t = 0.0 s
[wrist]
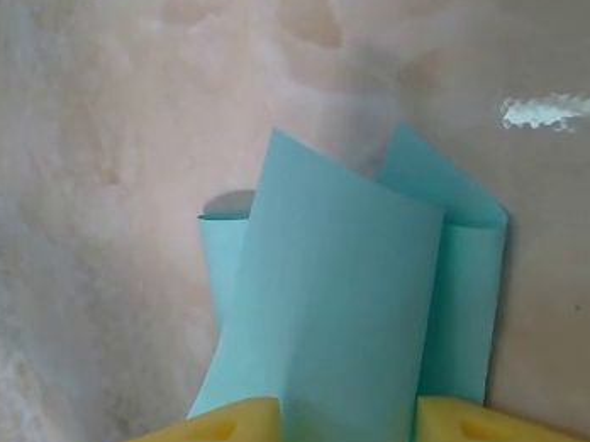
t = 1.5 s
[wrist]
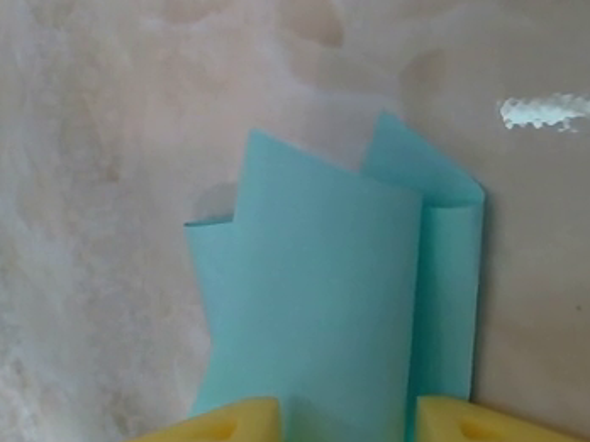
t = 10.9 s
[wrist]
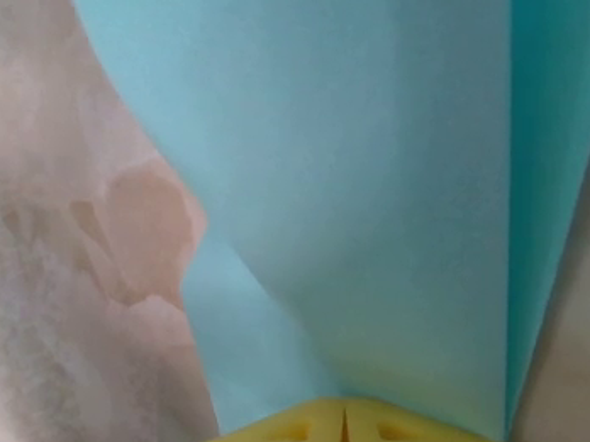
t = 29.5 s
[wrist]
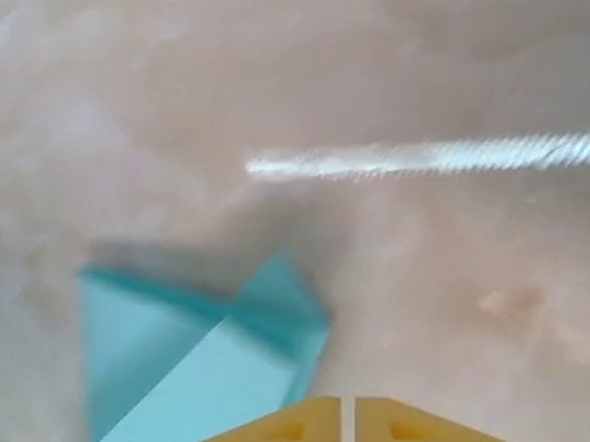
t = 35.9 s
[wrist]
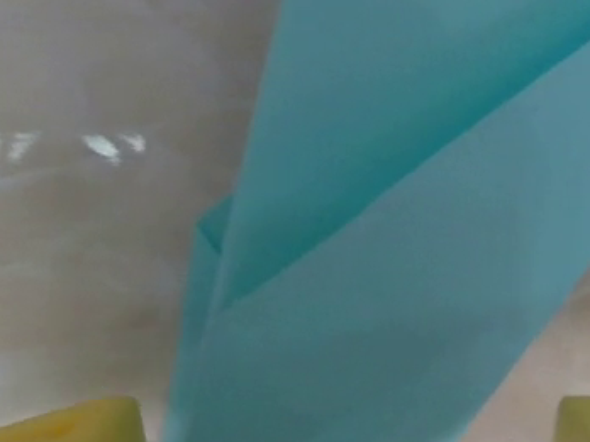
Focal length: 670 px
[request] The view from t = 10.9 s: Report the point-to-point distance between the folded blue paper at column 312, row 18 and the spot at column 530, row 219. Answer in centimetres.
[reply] 3.4 cm
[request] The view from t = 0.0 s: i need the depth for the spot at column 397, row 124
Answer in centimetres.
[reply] 9.0 cm
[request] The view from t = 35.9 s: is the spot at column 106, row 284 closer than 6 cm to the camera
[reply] no
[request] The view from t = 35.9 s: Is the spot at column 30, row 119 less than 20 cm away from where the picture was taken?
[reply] yes
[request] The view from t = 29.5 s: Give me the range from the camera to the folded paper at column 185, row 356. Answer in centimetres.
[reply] 17.0 cm
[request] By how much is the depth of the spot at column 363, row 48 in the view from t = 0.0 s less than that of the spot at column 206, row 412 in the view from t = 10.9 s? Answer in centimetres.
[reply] 3.1 cm
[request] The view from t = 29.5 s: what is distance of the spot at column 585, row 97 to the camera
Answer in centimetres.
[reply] 10.9 cm
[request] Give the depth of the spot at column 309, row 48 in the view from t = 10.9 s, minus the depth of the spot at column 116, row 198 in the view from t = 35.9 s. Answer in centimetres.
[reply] -3.0 cm
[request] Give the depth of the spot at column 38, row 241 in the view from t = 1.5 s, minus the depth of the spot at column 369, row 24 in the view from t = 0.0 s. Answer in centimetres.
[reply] 13.2 cm
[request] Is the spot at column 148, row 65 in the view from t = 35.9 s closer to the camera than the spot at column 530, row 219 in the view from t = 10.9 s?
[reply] no
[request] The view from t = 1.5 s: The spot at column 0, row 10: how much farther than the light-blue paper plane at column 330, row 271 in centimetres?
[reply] 11.4 cm
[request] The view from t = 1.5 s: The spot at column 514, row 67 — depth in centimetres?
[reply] 7.4 cm
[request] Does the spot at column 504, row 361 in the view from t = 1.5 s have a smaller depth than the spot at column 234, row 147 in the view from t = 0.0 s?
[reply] yes
